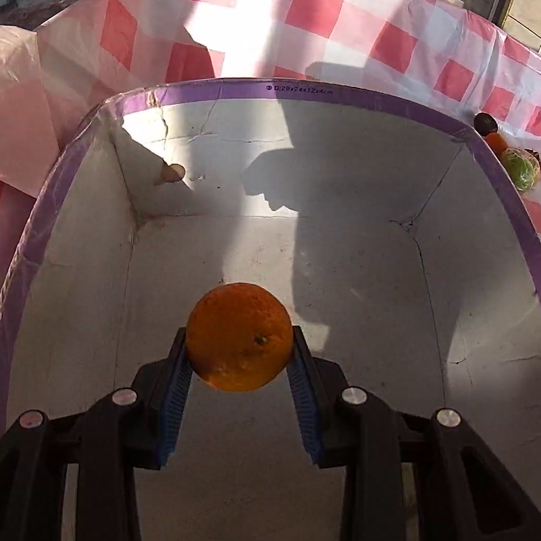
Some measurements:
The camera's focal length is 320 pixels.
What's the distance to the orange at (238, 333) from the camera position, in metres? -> 0.097
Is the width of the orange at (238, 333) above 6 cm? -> no
